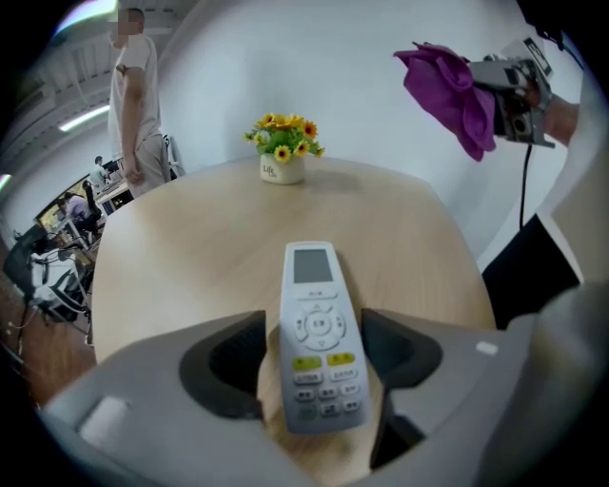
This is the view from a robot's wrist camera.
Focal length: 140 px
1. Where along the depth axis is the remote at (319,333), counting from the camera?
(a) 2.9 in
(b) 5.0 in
(a) 2.9 in
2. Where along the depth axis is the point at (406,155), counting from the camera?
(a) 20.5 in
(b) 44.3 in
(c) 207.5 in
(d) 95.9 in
(a) 20.5 in
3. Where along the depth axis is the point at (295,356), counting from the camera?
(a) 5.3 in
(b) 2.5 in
(b) 2.5 in
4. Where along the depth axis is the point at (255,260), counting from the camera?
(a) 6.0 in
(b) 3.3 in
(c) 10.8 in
(a) 6.0 in
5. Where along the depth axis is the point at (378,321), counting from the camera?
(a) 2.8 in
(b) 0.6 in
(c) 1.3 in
(a) 2.8 in
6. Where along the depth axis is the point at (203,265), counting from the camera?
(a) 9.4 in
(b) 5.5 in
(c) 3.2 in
(b) 5.5 in
